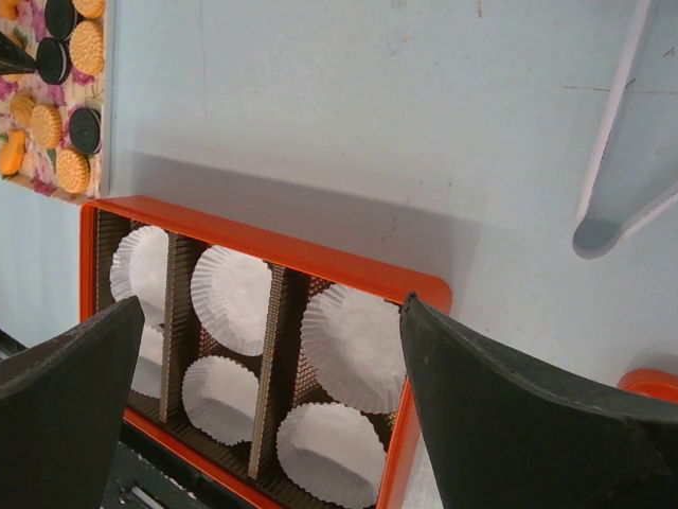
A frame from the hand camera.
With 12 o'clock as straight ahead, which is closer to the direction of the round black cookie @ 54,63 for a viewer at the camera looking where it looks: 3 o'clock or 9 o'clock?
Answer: 9 o'clock
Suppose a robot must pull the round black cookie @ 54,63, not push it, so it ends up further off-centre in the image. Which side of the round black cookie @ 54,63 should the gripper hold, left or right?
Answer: Left
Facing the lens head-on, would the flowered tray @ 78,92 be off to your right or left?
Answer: Right
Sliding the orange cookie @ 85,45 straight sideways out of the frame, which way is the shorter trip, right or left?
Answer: Left
